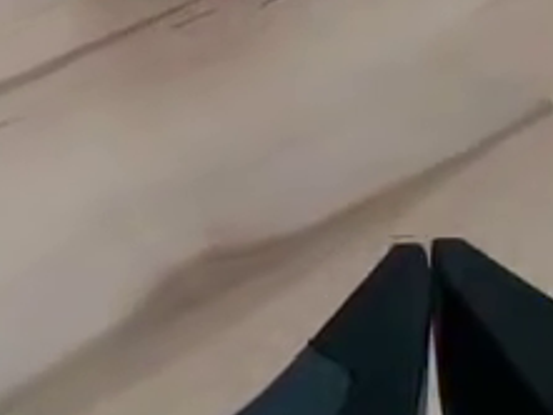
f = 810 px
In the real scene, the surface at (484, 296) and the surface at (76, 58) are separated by 17.9 cm, point to point.
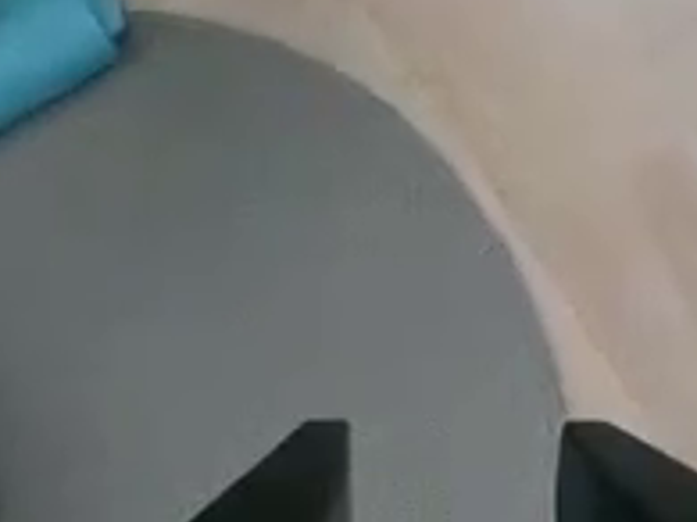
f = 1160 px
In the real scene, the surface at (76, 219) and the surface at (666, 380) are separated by 17.4 cm, point to point.
